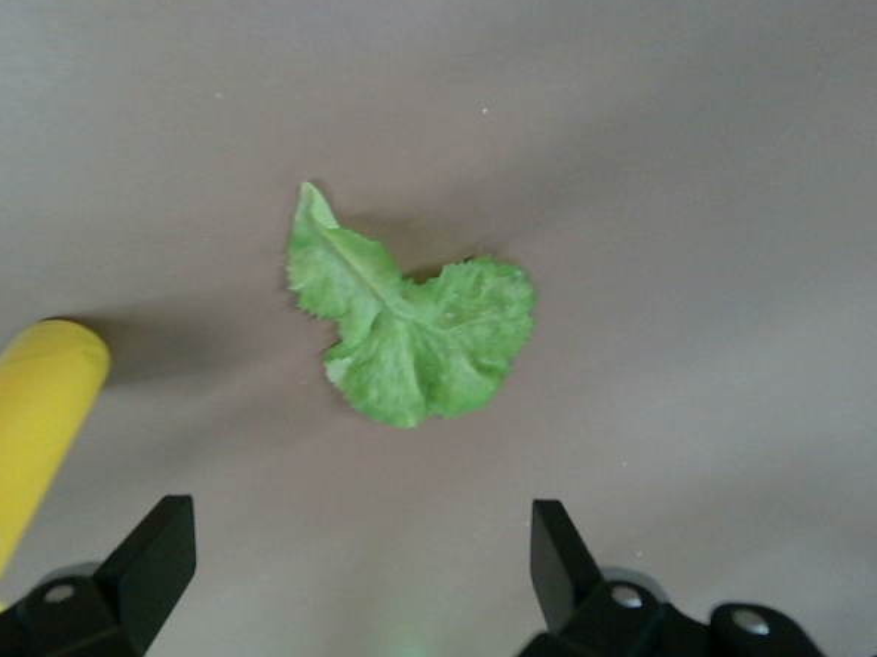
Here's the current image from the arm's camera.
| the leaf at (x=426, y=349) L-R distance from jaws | 1 in to the right |
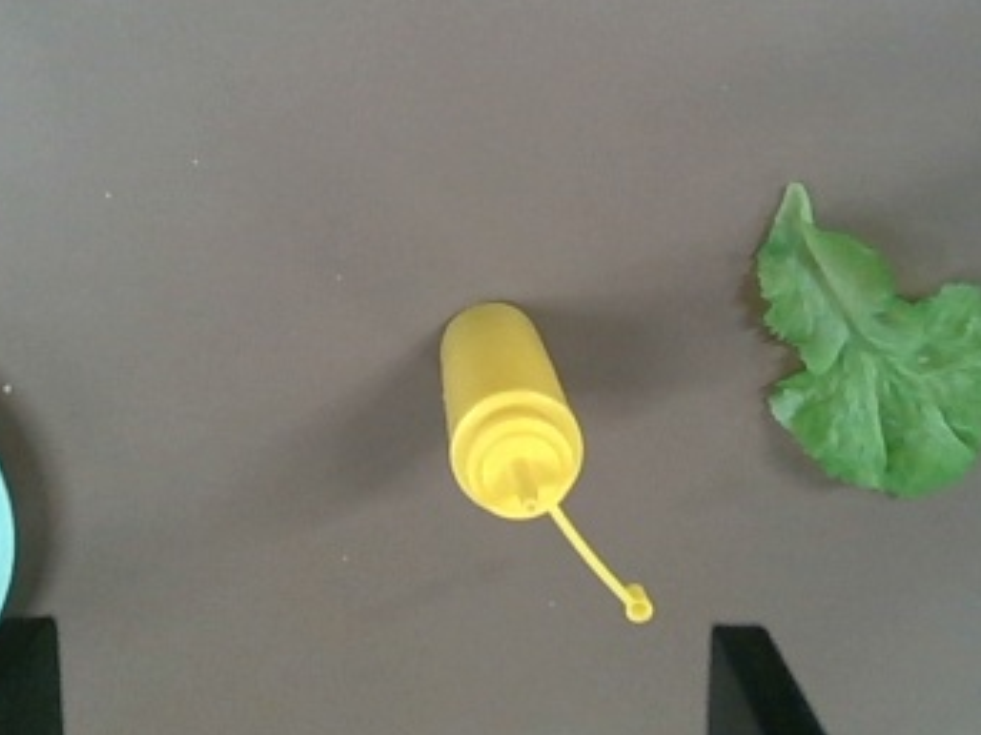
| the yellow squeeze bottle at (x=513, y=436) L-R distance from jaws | 1 in to the right |
